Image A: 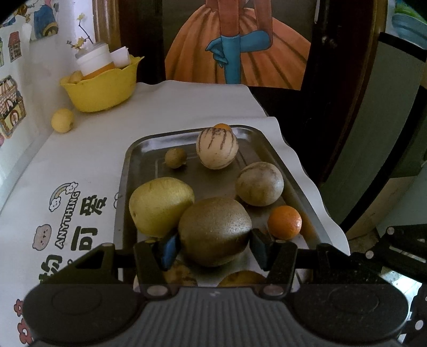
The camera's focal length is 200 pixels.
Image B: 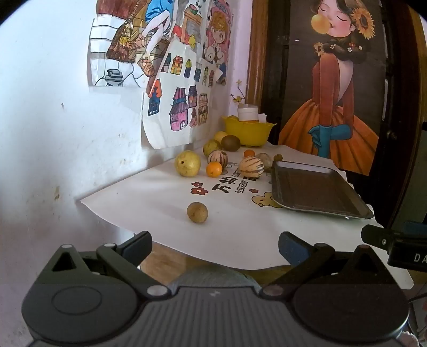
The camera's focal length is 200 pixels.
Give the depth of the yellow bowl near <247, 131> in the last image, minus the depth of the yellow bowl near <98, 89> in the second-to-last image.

36.4 cm

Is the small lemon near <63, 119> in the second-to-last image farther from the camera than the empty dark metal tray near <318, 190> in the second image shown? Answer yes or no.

no

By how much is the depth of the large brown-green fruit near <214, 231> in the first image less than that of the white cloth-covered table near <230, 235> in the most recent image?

11.0 cm

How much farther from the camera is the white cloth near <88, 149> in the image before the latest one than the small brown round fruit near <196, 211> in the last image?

4.0 cm

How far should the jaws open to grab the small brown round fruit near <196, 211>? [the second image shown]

approximately 2.8 cm

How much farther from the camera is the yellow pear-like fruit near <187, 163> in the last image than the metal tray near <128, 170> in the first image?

13.7 cm

